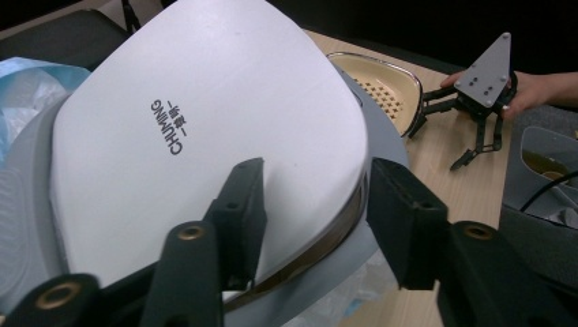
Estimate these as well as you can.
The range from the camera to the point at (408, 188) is 80mm.
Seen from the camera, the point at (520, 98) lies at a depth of 403mm.
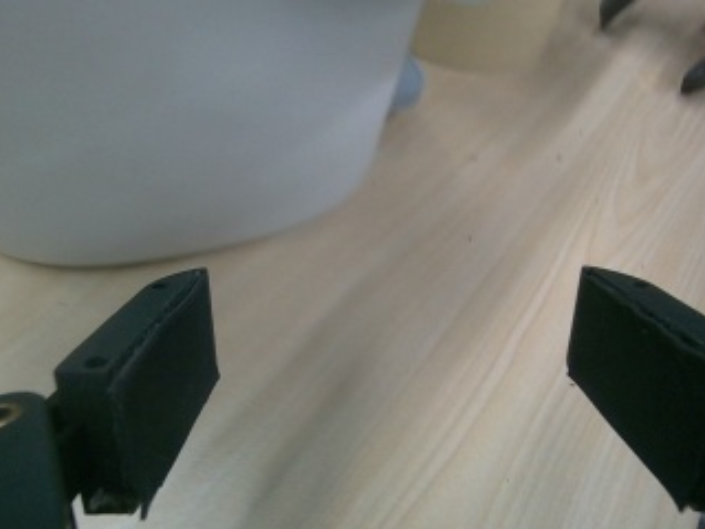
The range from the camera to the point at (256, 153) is 163mm.
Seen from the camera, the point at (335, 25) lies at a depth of 139mm.
